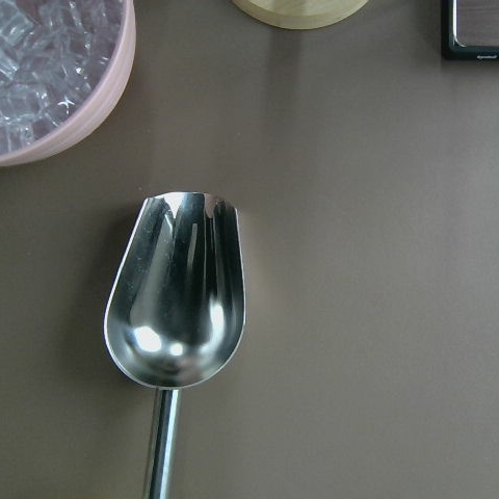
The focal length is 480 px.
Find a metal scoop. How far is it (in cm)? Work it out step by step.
Pixel: (174, 324)
Edges: (103, 323), (227, 361)
Apparent size = sqrt((227 - 103)^2 + (361 - 323)^2) = 130 px
True size ≈ 9.1 cm
Depth = focal length * true size / apparent size = 480 * 9.1 / 130 = 33.6 cm
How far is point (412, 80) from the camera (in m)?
0.398
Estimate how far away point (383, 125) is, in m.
0.395
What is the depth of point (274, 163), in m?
0.390
